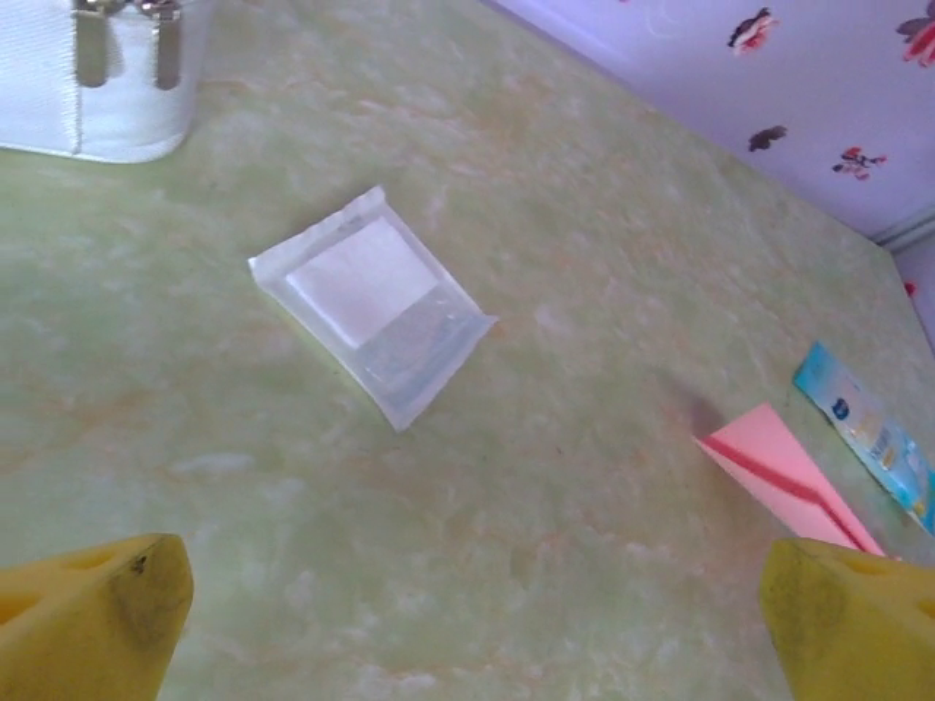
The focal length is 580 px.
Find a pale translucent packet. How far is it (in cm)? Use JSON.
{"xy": [358, 281], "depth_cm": 29.9}
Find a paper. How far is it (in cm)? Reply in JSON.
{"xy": [757, 451], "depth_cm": 35.6}
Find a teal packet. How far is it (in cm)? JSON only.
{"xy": [855, 412], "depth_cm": 51.4}
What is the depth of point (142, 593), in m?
0.08
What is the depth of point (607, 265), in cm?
43.3
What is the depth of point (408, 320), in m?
0.31
